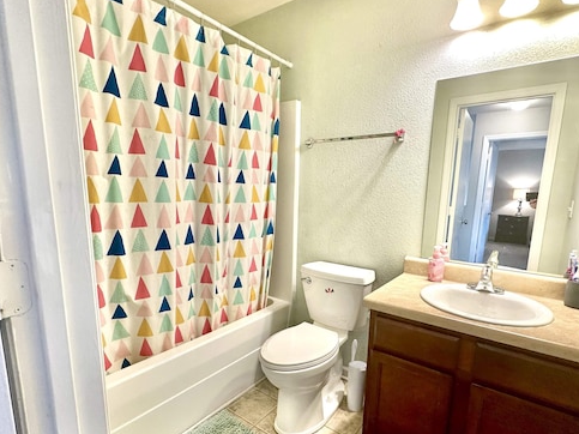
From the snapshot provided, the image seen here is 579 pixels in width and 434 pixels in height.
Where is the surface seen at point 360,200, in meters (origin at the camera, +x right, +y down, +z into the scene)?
(0.42, -0.08, 1.80)

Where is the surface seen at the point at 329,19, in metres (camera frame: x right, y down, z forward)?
(0.24, -1.12, 1.88)

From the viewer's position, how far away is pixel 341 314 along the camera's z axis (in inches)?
66.3

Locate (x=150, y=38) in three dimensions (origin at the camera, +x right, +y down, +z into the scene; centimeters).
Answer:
(-59, -75, 143)

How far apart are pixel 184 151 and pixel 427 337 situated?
54.0 inches

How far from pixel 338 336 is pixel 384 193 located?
0.83 meters

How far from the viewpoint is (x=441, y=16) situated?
1.52 meters

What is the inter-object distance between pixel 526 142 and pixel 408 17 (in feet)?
2.77

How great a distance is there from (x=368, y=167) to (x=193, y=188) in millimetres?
958

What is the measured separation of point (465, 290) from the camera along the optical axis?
52.2 inches

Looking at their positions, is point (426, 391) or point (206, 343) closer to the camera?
point (426, 391)

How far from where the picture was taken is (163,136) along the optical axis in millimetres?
1482

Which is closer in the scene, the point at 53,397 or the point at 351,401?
the point at 53,397

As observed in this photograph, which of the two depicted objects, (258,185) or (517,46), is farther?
(258,185)

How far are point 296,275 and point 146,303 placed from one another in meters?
0.99

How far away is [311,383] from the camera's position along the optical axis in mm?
1423

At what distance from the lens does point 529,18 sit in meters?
1.31

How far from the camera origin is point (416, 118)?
5.25ft

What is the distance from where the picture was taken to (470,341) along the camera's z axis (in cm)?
102

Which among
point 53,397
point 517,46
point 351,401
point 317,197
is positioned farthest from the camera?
point 317,197

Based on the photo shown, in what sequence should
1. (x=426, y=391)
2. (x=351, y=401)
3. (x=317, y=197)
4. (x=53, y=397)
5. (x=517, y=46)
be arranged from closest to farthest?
1. (x=53, y=397)
2. (x=426, y=391)
3. (x=517, y=46)
4. (x=351, y=401)
5. (x=317, y=197)

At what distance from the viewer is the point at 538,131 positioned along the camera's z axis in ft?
4.26

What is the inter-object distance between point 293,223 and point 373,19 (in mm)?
1221
